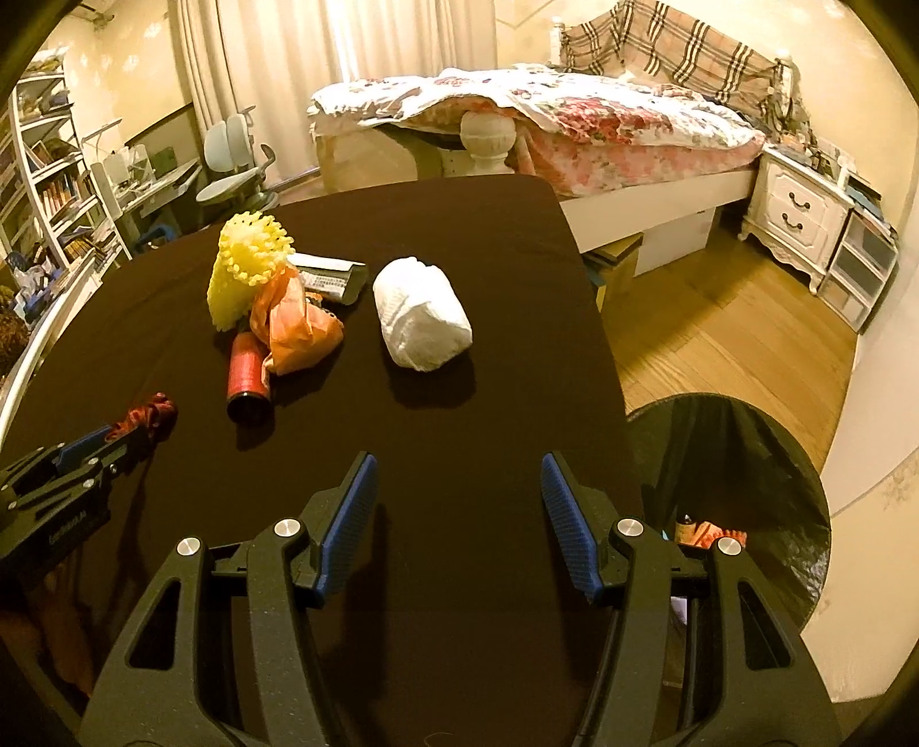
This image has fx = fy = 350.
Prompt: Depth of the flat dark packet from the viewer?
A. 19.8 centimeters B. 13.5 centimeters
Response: A

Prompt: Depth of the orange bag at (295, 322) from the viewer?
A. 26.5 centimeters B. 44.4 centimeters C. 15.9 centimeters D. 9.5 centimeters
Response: C

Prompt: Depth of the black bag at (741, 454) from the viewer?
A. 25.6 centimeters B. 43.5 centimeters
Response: A

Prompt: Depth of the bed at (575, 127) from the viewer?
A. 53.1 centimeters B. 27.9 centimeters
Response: A

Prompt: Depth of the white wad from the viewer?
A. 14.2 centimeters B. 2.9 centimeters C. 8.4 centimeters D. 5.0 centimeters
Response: A

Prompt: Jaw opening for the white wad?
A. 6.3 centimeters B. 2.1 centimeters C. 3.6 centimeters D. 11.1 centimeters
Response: C

